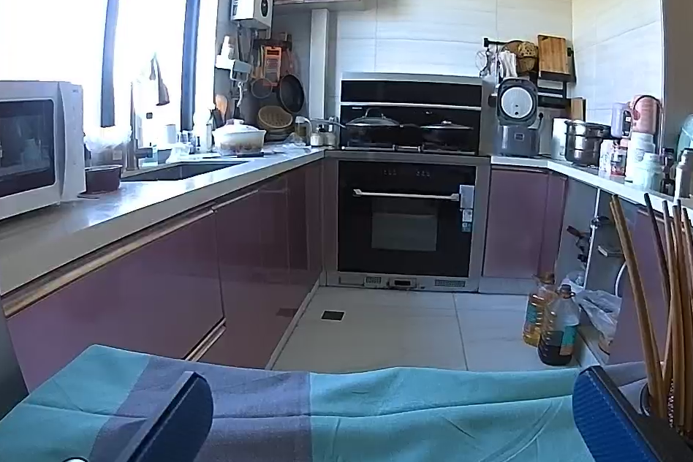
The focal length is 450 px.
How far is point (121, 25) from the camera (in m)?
1.417
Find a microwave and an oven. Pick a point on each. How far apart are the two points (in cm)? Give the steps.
Microwave: pixel (31, 122), depth ≈ 59.0 cm
Oven: pixel (409, 211), depth ≈ 243.2 cm
Offset in the image plane ≈ 73.9 cm
Depth offset = 243.2 − 59.0 = 184.2 cm
Distance = √(offset in the image plane² + depth offset²) = √(73.9² + 184.2²) = 198.5 cm
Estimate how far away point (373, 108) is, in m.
2.614
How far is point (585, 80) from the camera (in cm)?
245.8
